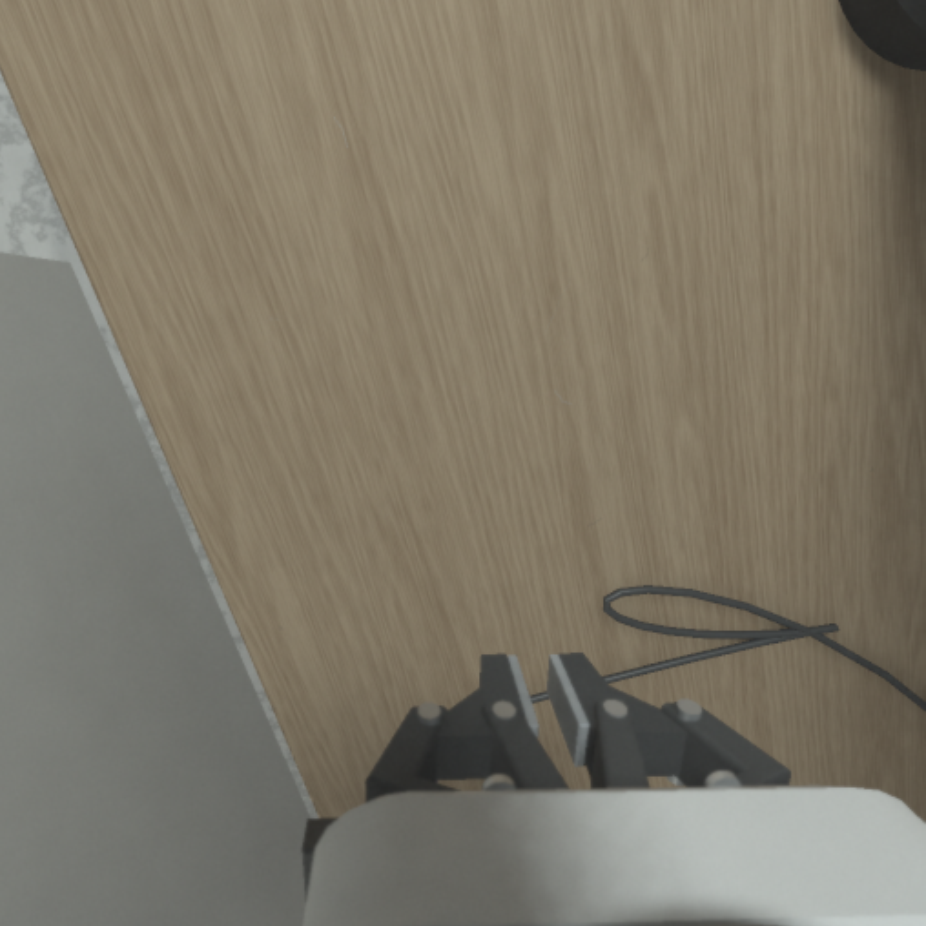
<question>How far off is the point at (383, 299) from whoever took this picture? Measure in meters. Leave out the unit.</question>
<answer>0.199</answer>
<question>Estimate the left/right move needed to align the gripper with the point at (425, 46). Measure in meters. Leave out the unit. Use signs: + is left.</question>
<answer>0.023</answer>
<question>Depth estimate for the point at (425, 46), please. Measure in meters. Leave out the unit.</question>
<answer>0.177</answer>
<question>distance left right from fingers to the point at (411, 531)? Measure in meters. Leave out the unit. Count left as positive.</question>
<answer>0.028</answer>
